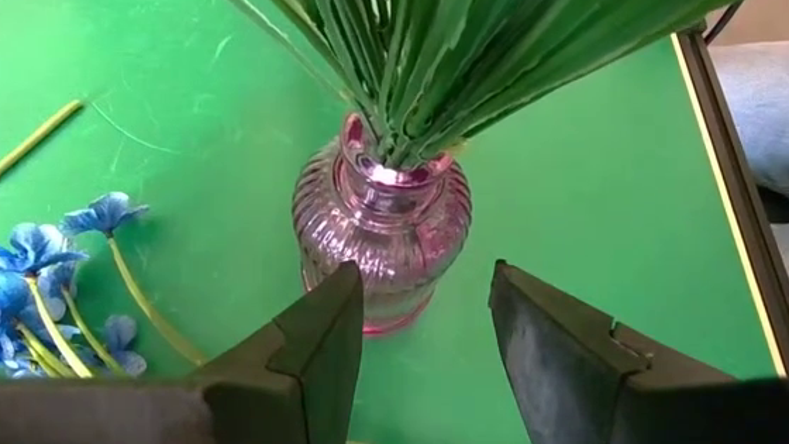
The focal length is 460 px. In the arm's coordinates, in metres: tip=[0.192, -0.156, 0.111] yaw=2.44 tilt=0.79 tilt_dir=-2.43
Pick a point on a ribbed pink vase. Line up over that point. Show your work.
Ribbed pink vase: pixel (383, 231)
Going straight down, the gripper lands at: (373, 345)
Offset right in the picture ≈ -0.009 m (measured in the arm's xy plane; from this camera angle, the point appears right of the landing spot)
Offset up in the picture ≈ 0.021 m
Picture right, in the arm's axes = (cos(yaw), sin(yaw)) = (cos(2.44), sin(2.44)) = (-0.764, 0.645)
Picture up, in the arm's axes = (-sin(yaw), cos(yaw)) = (-0.645, -0.764)
Move = offset right * picture right + offset up * picture up = -0.009 * (-0.764, 0.645) + 0.021 * (-0.645, -0.764) = (-0.007, -0.022) m
Target = tip + move = (0.192, -0.156) + (-0.007, -0.022) = (0.185, -0.178) m
Distance to move = sqrt((-0.007)^2 + (-0.022)^2) = 0.023 m
Lined up before the move (within 0.02 m)? 0.023 >= 0.02, so no
